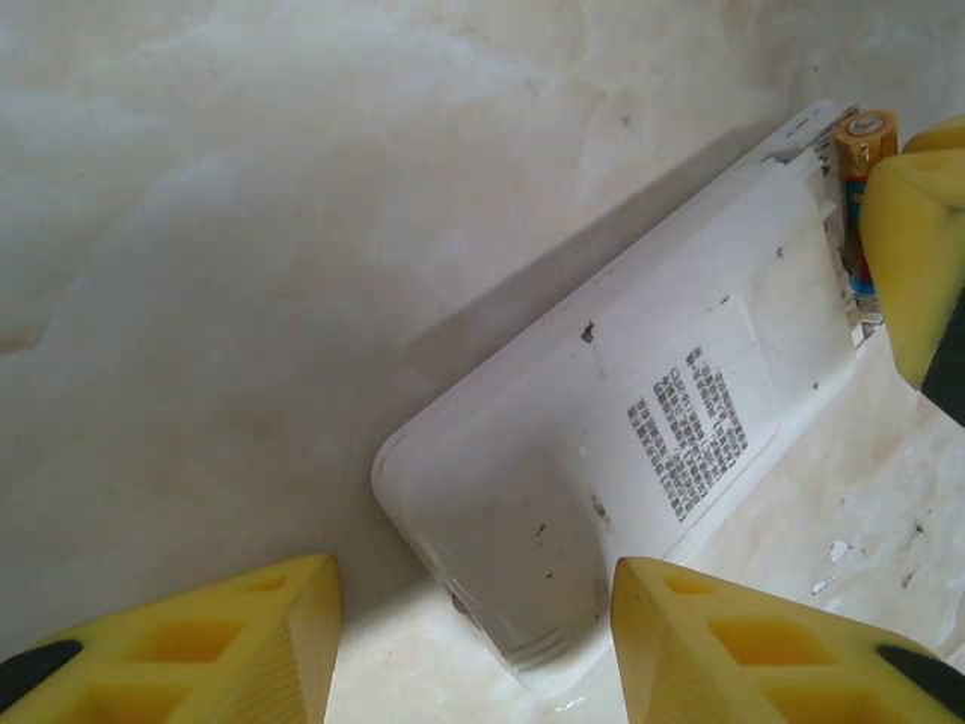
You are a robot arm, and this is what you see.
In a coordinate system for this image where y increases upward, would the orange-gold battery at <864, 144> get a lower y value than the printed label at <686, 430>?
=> no
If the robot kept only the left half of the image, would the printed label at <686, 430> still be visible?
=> no
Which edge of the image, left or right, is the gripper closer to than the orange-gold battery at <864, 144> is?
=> left
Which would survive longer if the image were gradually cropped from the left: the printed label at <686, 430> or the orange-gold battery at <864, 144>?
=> the orange-gold battery
